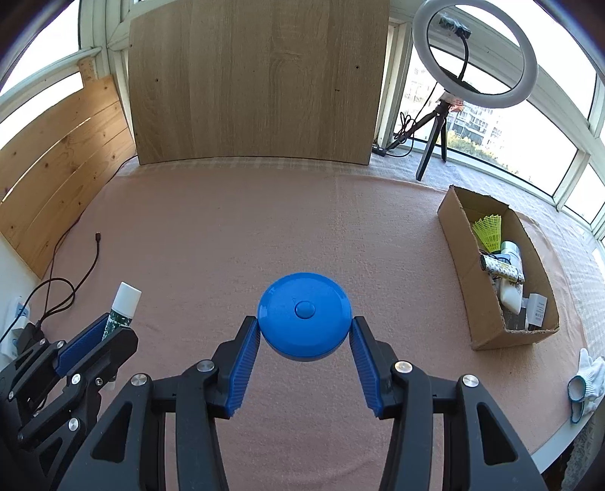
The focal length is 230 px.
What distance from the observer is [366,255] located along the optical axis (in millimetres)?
301

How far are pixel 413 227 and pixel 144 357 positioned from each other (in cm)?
41.2

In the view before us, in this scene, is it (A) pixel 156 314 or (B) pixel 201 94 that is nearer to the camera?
(A) pixel 156 314

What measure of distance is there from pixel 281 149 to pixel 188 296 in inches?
13.44

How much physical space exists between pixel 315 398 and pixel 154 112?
1.976ft

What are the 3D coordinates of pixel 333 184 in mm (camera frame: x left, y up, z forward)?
(-52, 136, 393)

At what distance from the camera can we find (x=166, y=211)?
0.340 m

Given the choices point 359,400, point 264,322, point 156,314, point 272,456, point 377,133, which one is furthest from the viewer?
point 377,133

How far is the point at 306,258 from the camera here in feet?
0.965

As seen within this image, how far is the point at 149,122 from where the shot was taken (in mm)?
375

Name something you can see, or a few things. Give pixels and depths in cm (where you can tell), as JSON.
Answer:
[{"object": "patterned tube", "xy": [501, 268], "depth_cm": 20.4}, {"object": "tripod", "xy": [475, 53]}, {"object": "black cable", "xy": [90, 270]}, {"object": "white glove", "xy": [584, 378]}, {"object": "white bottle", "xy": [511, 293]}, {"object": "small white carton", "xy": [537, 310]}]

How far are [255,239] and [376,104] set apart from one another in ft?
1.125

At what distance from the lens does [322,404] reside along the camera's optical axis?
192mm

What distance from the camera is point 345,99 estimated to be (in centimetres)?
35.6

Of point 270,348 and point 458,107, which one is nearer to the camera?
point 270,348

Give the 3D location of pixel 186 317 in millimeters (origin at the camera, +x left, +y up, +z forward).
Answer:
(133, -64, 236)

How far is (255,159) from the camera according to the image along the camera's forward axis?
1.439 ft

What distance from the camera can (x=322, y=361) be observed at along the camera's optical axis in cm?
21.8
